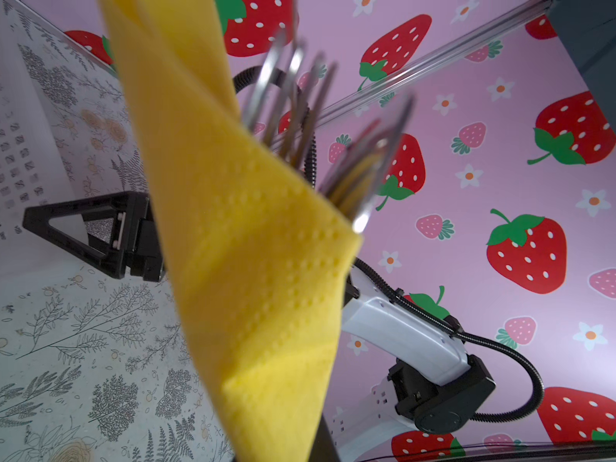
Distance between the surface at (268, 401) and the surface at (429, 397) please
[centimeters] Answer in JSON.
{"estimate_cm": 36.3}
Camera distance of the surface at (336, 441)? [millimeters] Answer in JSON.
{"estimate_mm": 442}
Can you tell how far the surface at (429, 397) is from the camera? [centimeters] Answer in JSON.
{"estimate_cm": 33.8}
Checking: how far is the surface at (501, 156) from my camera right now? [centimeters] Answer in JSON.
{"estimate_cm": 74.1}
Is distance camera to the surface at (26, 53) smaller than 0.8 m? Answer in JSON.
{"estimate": true}
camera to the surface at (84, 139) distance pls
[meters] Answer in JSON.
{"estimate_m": 0.354}
